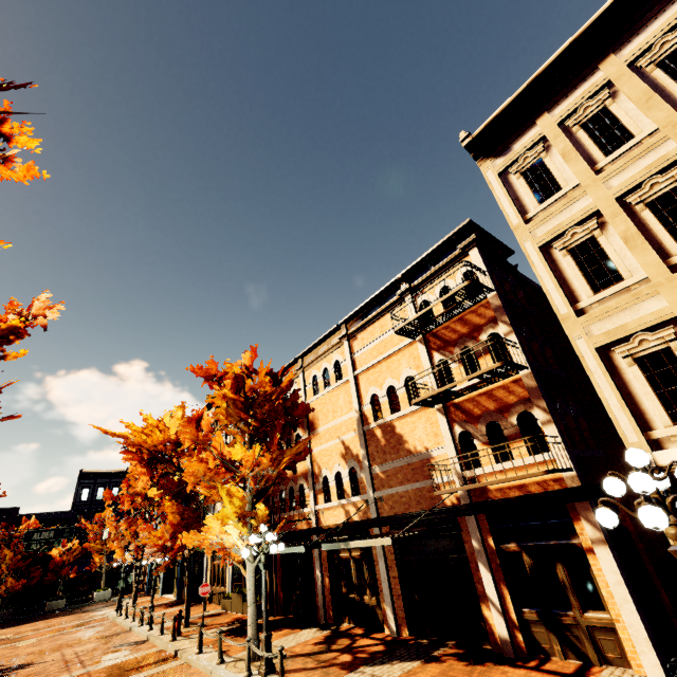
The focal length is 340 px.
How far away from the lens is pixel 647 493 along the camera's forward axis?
3.89m

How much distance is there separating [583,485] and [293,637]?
11433 mm

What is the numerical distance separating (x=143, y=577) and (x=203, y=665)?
34069 mm

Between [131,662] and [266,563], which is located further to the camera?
[131,662]

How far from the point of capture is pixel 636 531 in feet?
29.6

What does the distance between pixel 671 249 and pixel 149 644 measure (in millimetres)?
22935

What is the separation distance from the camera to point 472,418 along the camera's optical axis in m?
10.5

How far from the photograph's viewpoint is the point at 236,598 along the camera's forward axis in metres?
18.0

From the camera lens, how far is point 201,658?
11516mm

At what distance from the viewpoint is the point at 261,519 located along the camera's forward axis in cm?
1154

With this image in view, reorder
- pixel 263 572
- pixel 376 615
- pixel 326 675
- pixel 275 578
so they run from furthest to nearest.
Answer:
1. pixel 275 578
2. pixel 376 615
3. pixel 263 572
4. pixel 326 675

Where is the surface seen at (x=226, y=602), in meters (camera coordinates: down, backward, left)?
(14.59, -18.72, 6.17)

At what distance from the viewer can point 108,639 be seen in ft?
56.0

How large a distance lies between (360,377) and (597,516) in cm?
1086

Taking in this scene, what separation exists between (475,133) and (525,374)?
295 inches

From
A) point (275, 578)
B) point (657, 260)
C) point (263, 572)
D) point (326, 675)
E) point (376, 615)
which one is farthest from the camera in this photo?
point (275, 578)

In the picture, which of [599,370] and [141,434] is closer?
[599,370]

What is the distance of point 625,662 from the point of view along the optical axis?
698cm

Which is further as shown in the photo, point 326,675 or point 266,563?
point 266,563

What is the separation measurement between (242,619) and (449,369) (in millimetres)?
15838

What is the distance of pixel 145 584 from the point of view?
3559 centimetres

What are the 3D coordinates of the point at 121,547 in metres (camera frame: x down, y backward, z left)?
(15.84, -25.67, 16.49)

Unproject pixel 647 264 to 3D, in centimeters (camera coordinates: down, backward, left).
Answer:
(-152, -698, -638)
